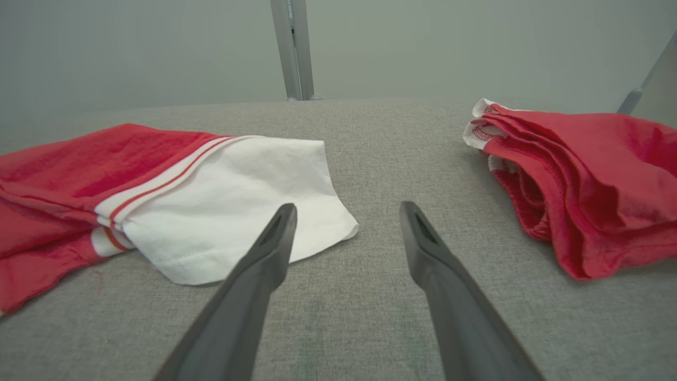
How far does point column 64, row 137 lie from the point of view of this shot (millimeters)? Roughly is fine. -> The z-distance from the camera to point column 64, row 137 is 298 millimetres.
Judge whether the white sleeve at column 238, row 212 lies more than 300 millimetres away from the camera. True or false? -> False
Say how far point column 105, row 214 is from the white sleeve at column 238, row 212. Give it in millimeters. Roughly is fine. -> The actual distance between point column 105, row 214 and the white sleeve at column 238, row 212 is close to 72 millimetres.
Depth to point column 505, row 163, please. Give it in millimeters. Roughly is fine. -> From where the picture was taken, point column 505, row 163 is about 215 millimetres away.
